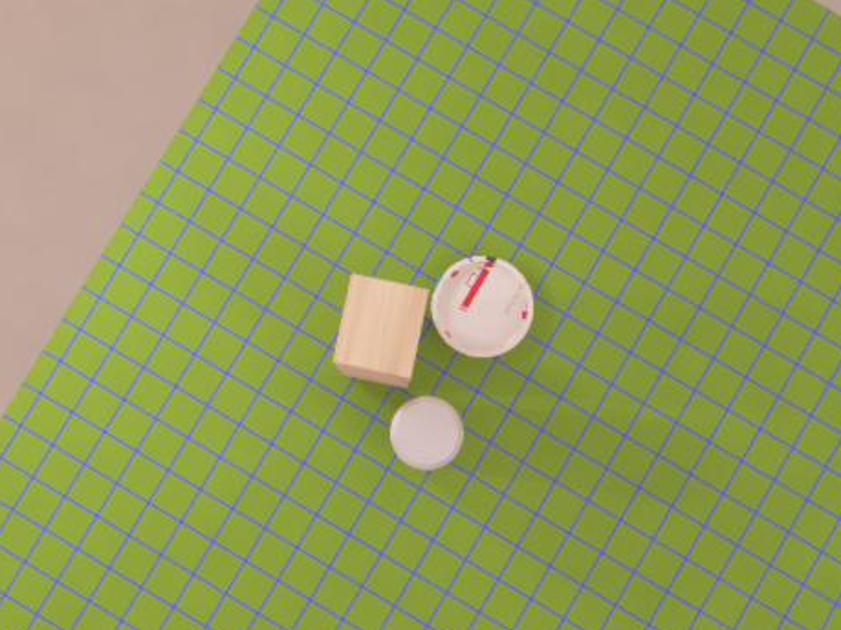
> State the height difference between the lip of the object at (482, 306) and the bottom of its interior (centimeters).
about 1.1 cm
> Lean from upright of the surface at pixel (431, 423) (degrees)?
about 90 degrees
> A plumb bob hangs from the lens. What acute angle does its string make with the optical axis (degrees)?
about 6 degrees
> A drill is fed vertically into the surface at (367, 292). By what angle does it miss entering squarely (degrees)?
about 0 degrees
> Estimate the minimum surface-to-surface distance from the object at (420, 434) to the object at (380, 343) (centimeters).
about 1.3 cm
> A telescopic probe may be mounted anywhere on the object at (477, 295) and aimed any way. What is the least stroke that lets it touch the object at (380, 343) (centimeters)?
about 0.8 cm
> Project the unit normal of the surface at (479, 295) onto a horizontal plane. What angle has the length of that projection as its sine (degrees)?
about 0 degrees
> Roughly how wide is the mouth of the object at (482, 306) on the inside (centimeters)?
about 7.6 cm
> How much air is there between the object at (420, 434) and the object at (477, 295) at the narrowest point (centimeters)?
about 4.8 cm
